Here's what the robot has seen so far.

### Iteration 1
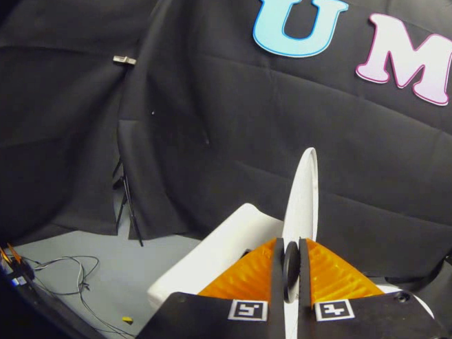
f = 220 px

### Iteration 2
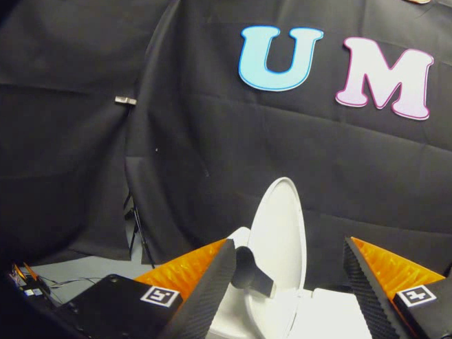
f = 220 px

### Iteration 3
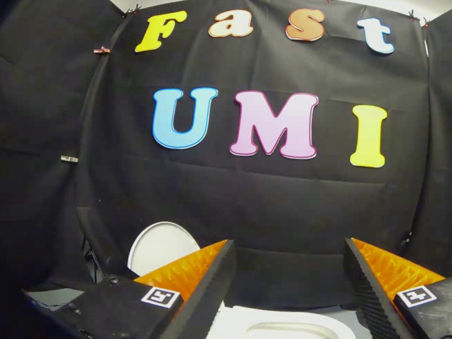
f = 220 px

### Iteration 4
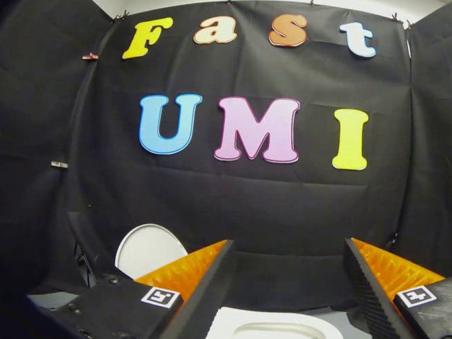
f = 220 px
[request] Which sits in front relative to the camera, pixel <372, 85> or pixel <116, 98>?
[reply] Pixel <372, 85>.
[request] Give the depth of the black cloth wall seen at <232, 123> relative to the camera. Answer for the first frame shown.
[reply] About 87.0 centimetres.
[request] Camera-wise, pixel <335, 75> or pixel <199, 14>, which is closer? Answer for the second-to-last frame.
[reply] Pixel <335, 75>.
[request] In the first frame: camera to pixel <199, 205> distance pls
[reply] About 114.2 centimetres.
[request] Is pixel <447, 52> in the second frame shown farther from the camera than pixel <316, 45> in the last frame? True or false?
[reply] False.
